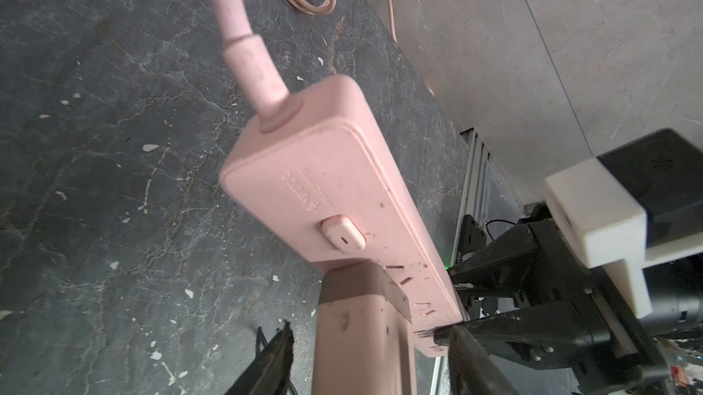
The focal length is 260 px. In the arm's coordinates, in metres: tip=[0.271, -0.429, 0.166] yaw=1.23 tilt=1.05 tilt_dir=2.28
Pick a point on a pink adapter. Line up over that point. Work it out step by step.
Pink adapter: at (362, 359)
Where the gripper would land: (370, 346)
Gap right in the image ~ -0.015 m
Gap up in the image ~ -0.001 m
Image right, in the arm's axes = (cos(yaw), sin(yaw)) = (cos(1.23), sin(1.23)) = (0.334, 0.942)
Image up, in the arm's axes = (-sin(yaw), cos(yaw)) = (-0.942, 0.334)
Move = gap right * image right + gap up * image up = -0.015 * (0.334, 0.942) + (-0.001) * (-0.942, 0.334) = (-0.004, -0.014) m
New position = tip + move = (0.271, -0.429) + (-0.004, -0.014) = (0.267, -0.443) m
Length of the move = sqrt((-0.004)**2 + (-0.014)**2) = 0.015 m
Already lined up (within 0.02 m)? 0.015 < 0.02, so yes
